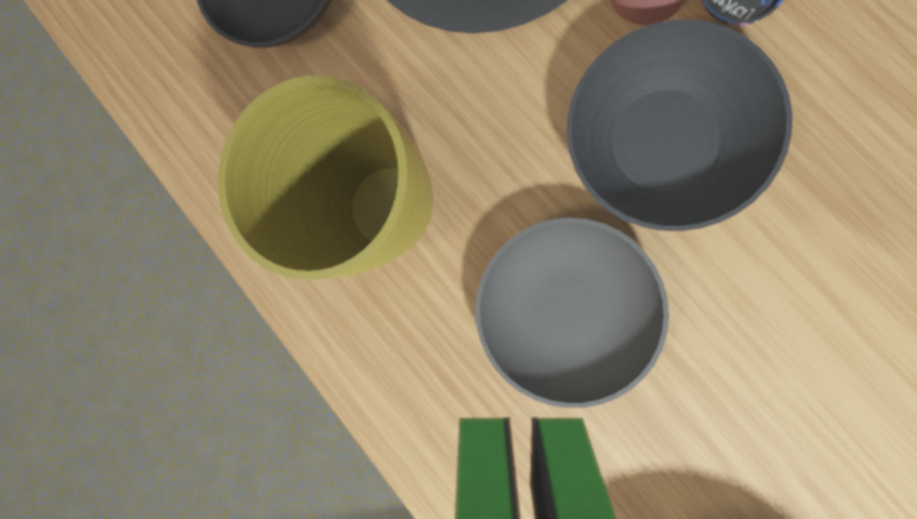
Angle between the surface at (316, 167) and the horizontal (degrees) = 79
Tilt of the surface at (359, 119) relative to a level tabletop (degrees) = 83
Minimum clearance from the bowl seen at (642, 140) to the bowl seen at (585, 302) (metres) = 0.008
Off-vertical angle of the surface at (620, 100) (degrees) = 49
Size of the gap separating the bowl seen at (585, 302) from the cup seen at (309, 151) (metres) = 0.044
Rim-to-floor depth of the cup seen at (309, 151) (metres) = 0.117
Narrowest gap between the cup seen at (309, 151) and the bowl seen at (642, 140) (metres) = 0.083
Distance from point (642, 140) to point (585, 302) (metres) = 0.108
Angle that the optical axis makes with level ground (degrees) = 78
